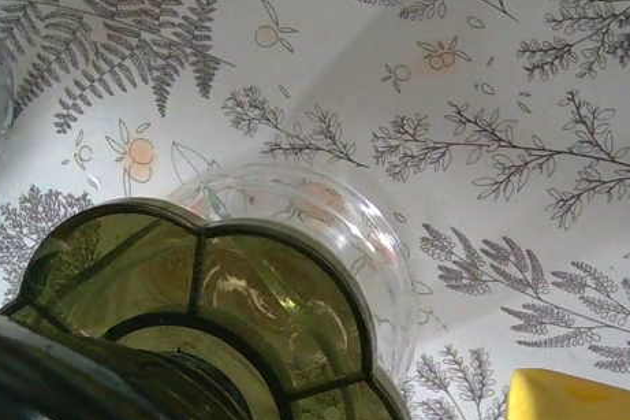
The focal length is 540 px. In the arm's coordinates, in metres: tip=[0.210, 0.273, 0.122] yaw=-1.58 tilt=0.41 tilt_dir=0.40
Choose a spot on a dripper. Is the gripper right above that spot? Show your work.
Dripper: pixel (219, 319)
Going straight down, the gripper lands at: (335, 366)
Error right in the picture ≈ -0.023 m
Error up in the picture ≈ 0.010 m
Picture right, in the arm's axes = (cos(yaw), sin(yaw)) = (cos(-1.58), sin(-1.58)) = (-0.009, -1.000)
Picture up, in the arm's axes = (-sin(yaw), cos(yaw)) = (1.000, -0.009)
Move = error right × picture right + error up × picture up = -0.023 × (-0.009, -1.000) + 0.010 × (1.000, -0.009) = (0.010, 0.023) m
Target = tip + move = (0.210, 0.273) + (0.010, 0.023) = (0.220, 0.296) m
Distance to move = √(0.010² + 0.023²) = 0.025 m
Lined up (within 0.02 m)? 0.025 ≥ 0.02, so no
